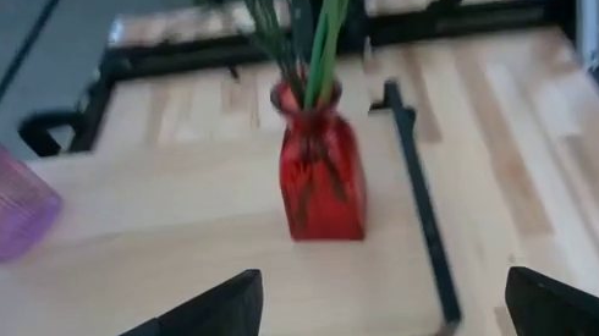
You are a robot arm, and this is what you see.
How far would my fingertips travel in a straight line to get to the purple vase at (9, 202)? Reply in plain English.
The purple vase at (9, 202) lies roughly 30.3 centimetres from the fingertips.

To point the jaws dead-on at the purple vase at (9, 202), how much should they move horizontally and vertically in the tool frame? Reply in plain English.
To center the purple vase at (9, 202) on the tool axis, the gripper moves 25.2 centimetres left and 2.9 centimetres down.

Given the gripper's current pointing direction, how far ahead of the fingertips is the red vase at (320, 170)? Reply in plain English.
Along where the gripper points, the separation between its tips and the red vase at (320, 170) is 13.5 centimetres.

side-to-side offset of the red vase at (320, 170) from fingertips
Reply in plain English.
The horizontal offset in the image from the tool tip to the red vase at (320, 170) is 2.9 centimetres left.

